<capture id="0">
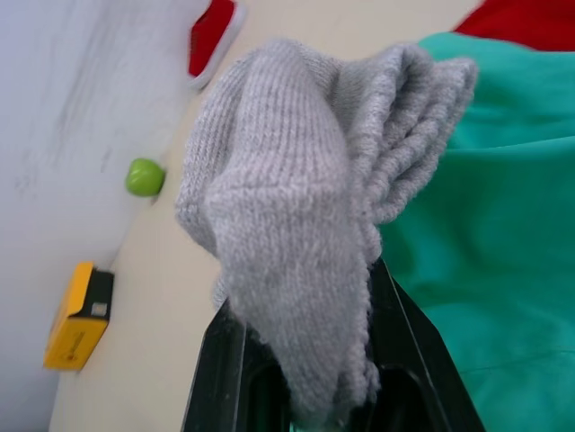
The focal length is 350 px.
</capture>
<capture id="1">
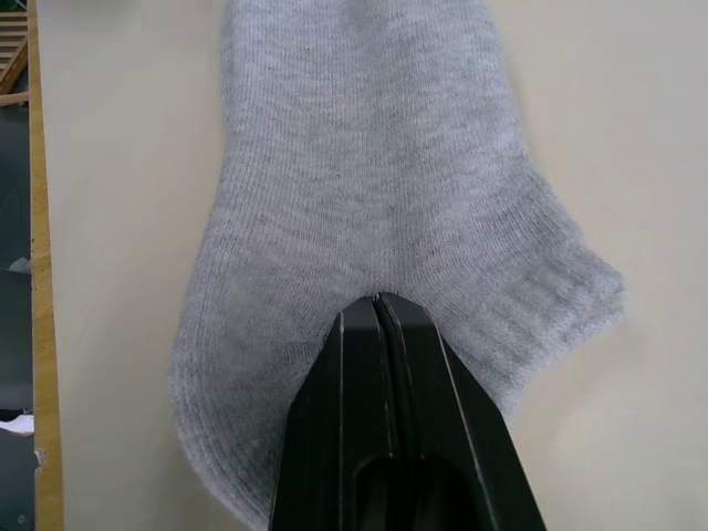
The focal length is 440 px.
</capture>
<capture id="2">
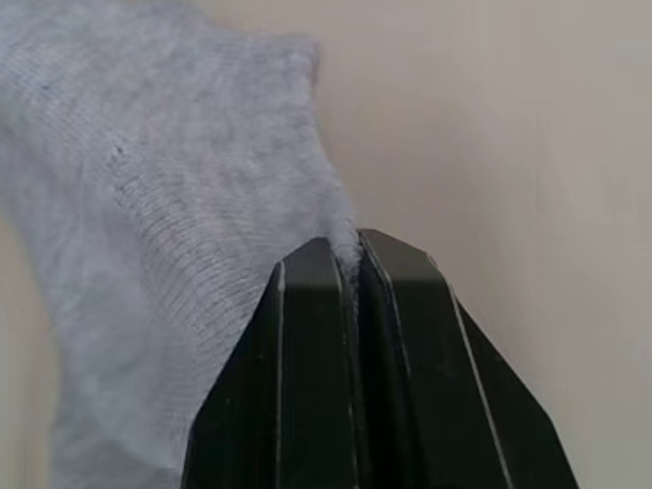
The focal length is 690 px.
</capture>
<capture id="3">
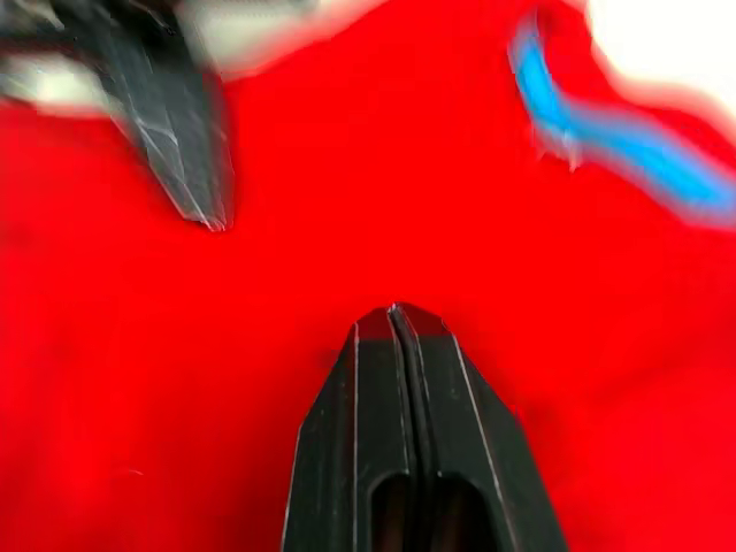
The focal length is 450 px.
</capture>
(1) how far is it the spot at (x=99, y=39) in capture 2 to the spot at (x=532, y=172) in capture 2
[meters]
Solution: approx. 0.092 m
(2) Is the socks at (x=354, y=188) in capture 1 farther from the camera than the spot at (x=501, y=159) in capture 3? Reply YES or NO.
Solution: NO
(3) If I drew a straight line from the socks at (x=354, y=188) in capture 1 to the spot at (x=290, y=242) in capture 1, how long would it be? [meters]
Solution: approx. 0.021 m
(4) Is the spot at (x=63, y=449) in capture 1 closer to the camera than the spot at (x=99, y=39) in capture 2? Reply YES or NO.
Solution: YES
